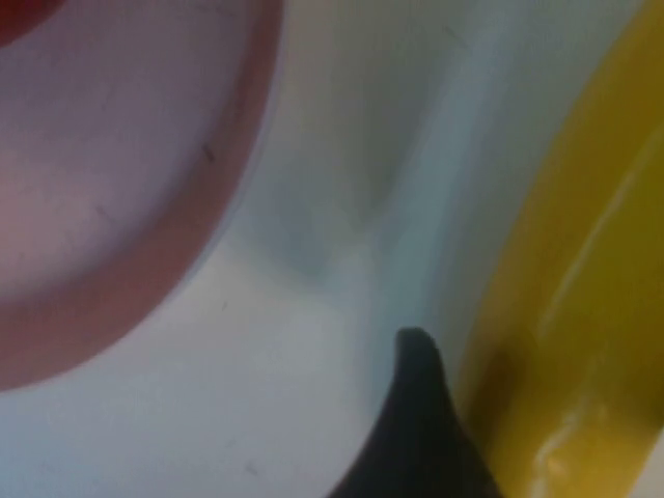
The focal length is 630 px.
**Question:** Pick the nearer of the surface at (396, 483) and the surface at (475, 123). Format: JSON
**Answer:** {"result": "surface at (396, 483)"}

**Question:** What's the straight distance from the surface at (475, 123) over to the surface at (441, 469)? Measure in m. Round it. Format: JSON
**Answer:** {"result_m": 0.09}

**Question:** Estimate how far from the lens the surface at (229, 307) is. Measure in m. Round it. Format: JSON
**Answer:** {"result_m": 0.17}

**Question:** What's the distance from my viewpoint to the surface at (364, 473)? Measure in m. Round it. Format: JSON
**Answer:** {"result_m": 0.07}

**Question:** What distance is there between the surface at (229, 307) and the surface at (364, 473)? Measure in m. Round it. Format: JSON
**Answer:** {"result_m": 0.10}

